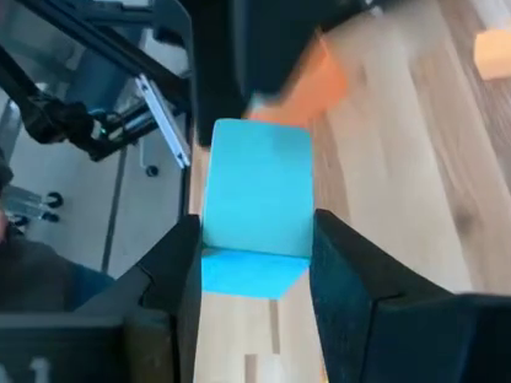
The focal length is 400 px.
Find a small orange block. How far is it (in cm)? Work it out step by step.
Location: (498, 43)
Edges: (495, 30), (501, 78)
Apparent span = sqrt((501 - 495)^2 + (78 - 30)^2) = 48 px
Real span: about 4.1 cm
Distance from the camera = focal length * real span / apparent span = 400 * 4.1 / 48 = 34.2 cm
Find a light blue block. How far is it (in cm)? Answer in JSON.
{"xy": [248, 274], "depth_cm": 11.4}
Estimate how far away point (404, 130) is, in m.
0.394
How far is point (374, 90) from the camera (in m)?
0.438
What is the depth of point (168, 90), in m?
0.620
